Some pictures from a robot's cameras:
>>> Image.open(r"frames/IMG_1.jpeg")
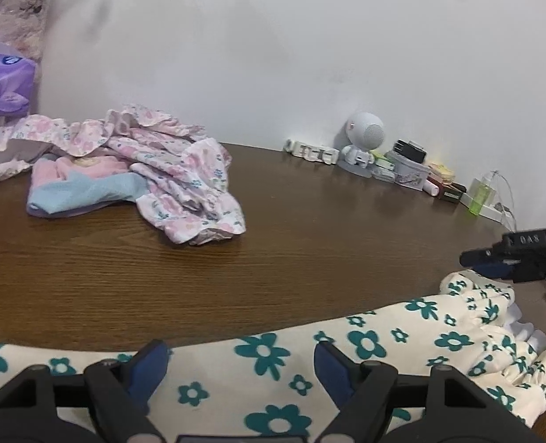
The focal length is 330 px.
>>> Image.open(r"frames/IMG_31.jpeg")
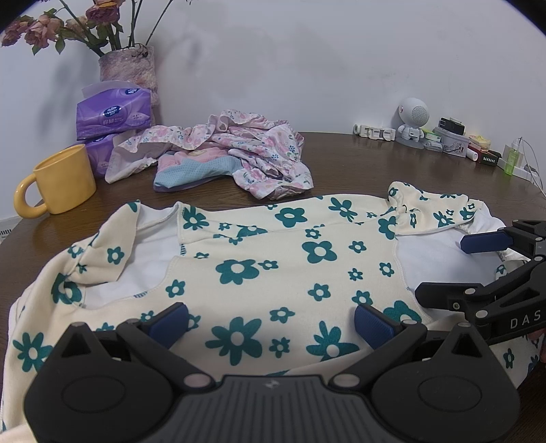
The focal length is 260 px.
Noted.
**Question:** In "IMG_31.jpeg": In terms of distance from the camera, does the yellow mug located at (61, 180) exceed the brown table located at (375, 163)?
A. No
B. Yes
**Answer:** A

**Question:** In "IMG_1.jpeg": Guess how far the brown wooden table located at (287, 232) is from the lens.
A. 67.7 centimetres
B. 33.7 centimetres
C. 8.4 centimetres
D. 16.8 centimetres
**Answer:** B

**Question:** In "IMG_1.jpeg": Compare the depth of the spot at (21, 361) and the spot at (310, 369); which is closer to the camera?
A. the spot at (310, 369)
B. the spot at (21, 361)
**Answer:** B

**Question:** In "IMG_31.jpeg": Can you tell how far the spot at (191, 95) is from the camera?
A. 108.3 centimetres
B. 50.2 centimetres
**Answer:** B

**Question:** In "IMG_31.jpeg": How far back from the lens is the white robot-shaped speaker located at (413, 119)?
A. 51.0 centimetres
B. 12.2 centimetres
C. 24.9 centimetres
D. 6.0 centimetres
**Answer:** A

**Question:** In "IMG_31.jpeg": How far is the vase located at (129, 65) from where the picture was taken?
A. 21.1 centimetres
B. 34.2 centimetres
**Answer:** B

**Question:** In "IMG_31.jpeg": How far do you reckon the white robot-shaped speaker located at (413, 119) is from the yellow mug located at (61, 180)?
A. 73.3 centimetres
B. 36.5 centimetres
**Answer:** A

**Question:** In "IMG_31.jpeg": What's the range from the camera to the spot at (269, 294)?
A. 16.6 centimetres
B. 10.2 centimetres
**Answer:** A

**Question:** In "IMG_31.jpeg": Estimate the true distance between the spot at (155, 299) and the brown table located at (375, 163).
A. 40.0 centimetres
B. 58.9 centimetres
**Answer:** A

